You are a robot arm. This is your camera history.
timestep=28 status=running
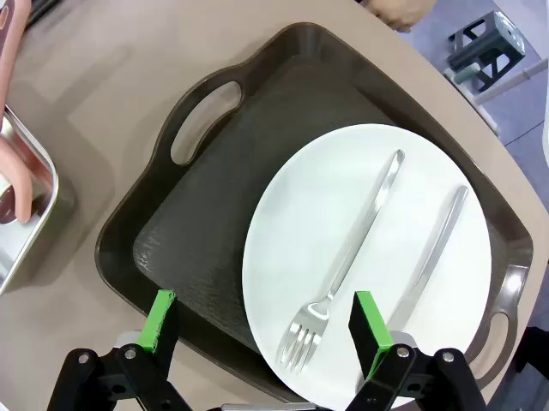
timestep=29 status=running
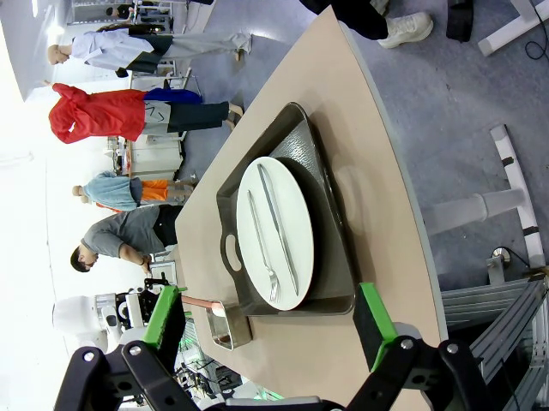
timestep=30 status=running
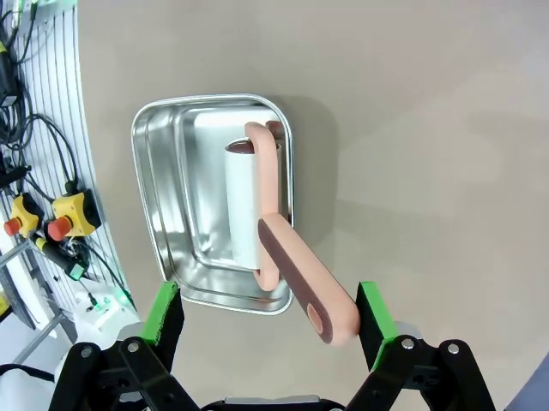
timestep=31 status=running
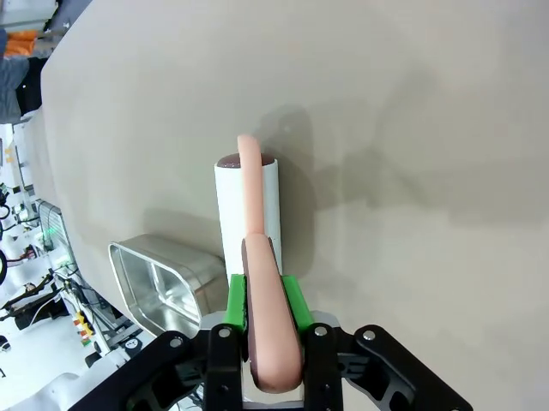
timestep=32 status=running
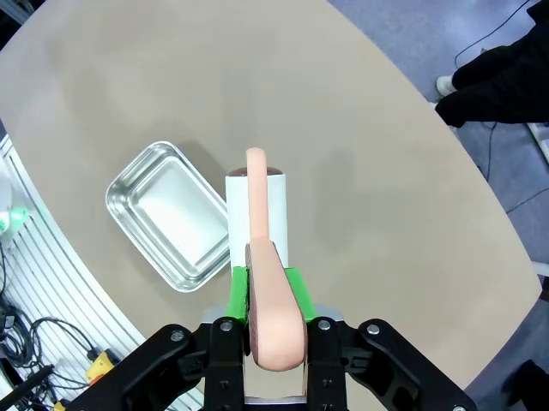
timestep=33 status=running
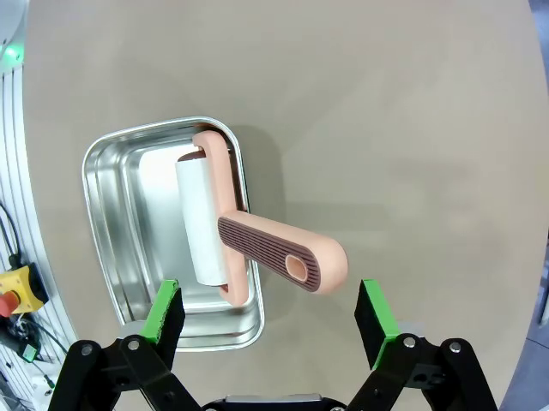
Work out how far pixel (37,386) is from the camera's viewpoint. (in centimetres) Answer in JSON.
{"value_cm": 47.3}

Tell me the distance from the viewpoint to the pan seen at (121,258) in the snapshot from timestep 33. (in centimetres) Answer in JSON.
{"value_cm": 25.0}

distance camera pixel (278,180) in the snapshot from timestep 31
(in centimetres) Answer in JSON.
{"value_cm": 22.9}

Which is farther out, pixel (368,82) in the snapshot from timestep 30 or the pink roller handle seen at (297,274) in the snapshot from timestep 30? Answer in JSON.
{"value": "pixel (368,82) in the snapshot from timestep 30"}

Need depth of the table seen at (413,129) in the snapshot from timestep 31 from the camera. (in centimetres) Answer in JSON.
{"value_cm": 16.0}

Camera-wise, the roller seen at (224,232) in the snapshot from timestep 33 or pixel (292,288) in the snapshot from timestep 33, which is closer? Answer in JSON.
{"value": "roller seen at (224,232) in the snapshot from timestep 33"}

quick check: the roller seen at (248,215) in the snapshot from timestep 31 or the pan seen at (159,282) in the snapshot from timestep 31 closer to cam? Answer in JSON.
{"value": "roller"}

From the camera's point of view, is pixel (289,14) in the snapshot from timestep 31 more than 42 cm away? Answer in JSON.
{"value": false}

